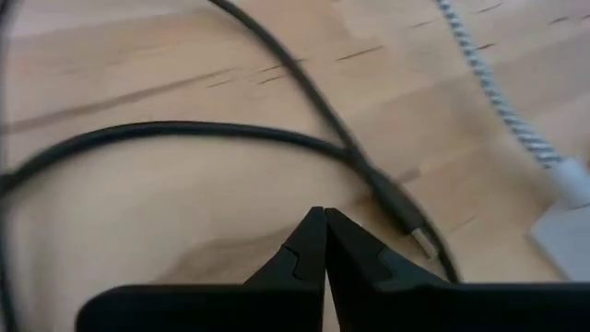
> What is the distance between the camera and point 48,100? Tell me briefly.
Roughly 4.8 inches from the viewpoint.
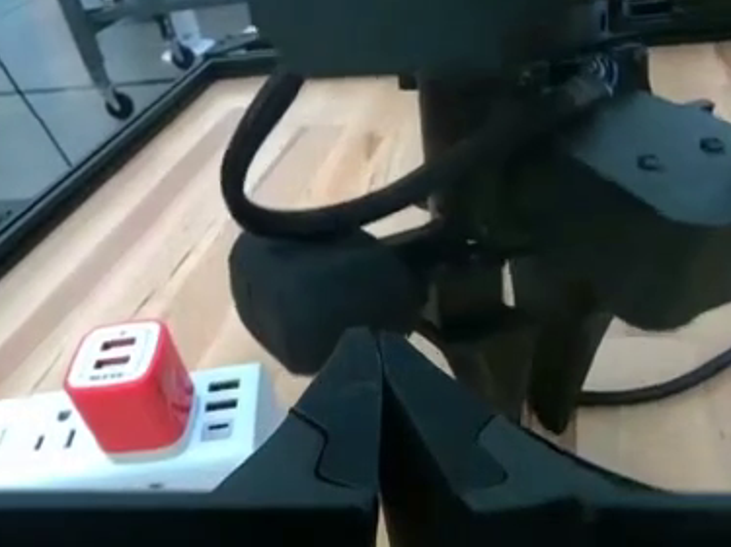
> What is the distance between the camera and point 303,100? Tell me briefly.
Roughly 22.2 inches from the viewpoint.
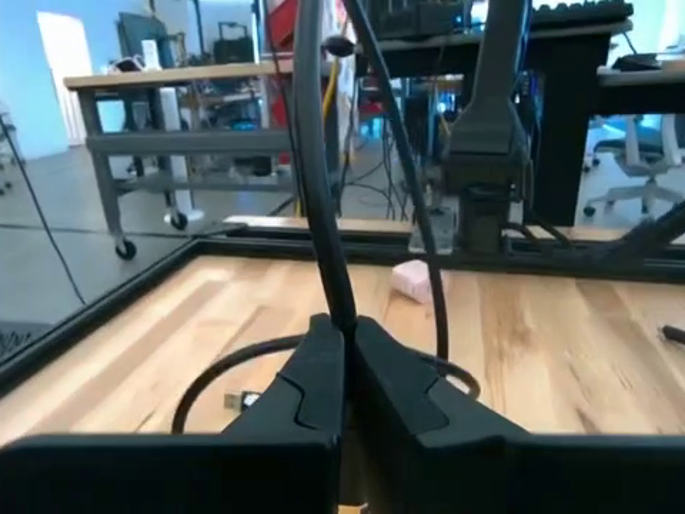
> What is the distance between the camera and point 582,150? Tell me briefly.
Roughly 34.1 inches from the viewpoint.
